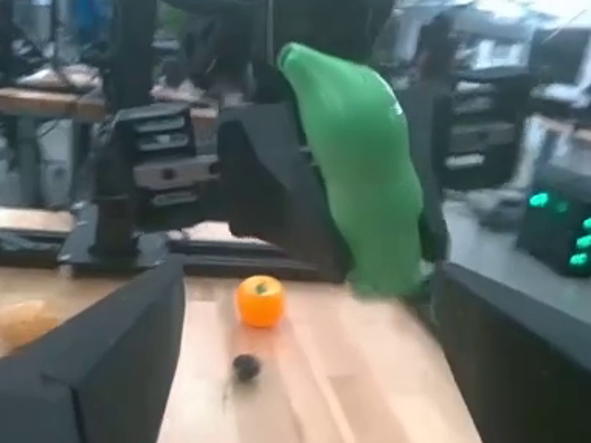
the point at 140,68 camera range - 51.6 centimetres.
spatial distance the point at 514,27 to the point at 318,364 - 447.7 centimetres.
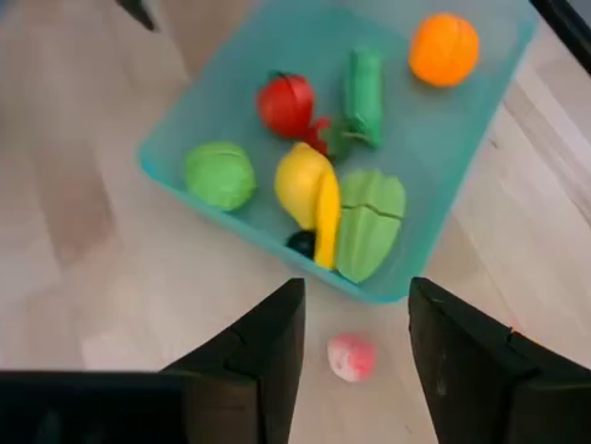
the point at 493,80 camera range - 33.7 centimetres.
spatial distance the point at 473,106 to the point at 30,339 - 37.8 centimetres.
